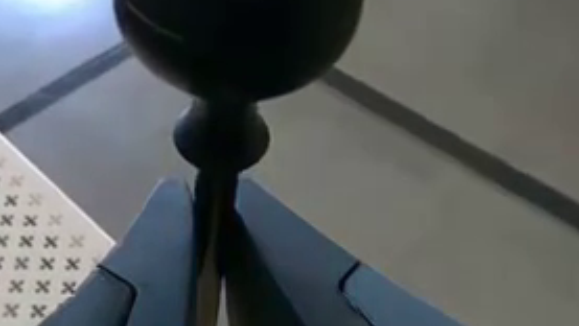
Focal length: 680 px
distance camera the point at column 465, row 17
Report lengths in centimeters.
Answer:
209.7 centimeters.
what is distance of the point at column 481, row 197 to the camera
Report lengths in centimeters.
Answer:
162.7 centimeters.
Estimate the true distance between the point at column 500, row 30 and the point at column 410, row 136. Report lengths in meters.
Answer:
0.538 meters.
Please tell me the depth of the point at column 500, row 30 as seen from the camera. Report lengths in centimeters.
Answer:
205.5 centimeters.
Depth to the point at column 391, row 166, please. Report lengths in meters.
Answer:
1.672 meters.
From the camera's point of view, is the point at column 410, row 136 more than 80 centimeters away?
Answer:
Yes.
